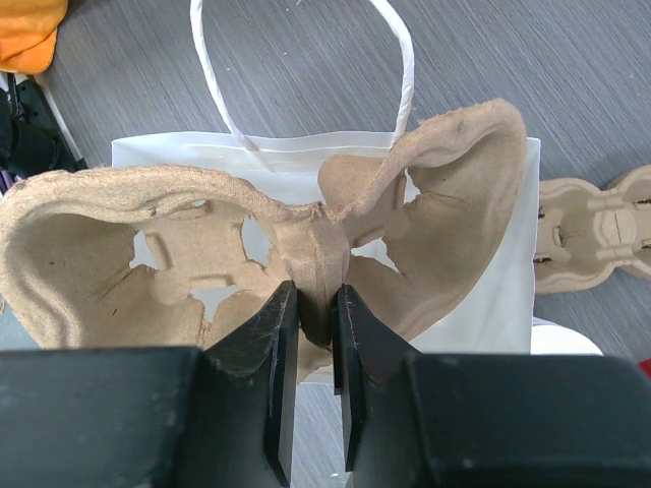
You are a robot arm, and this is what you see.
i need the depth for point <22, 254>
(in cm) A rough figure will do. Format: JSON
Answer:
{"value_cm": 12}
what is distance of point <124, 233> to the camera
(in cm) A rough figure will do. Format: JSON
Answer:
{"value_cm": 16}
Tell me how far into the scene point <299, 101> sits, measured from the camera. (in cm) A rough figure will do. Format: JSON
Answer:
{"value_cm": 47}
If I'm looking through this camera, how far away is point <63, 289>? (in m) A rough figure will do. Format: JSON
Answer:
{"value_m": 0.14}
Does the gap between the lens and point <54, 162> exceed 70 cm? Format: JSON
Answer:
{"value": false}
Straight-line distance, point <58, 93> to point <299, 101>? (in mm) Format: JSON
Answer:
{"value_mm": 322}
